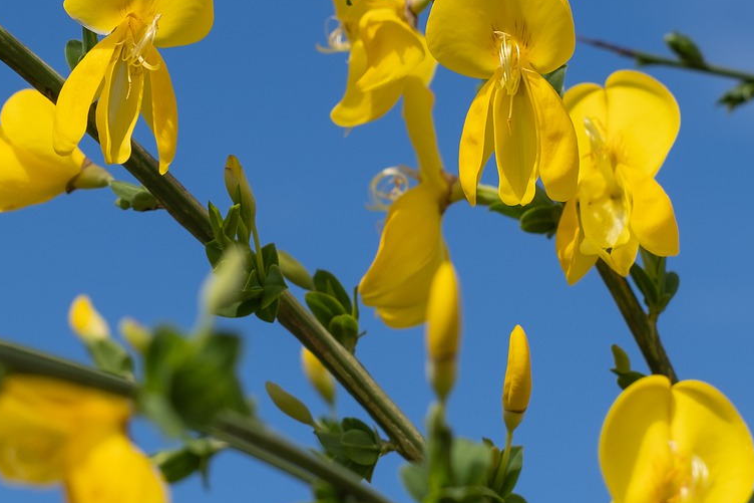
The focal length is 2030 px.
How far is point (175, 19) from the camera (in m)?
0.277
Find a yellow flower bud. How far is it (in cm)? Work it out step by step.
Pixel: (444, 329)
Endpoints: (442, 399), (444, 264)
Apparent span = √((444 - 442)² + (399 - 264)²) = 135 px
Actual span ≈ 1.3 cm
Distance from the camera = focal length · actual span / apparent span = 2030 · 1.3 / 135 = 19.5 cm
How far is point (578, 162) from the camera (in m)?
0.271
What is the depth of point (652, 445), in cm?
23.6
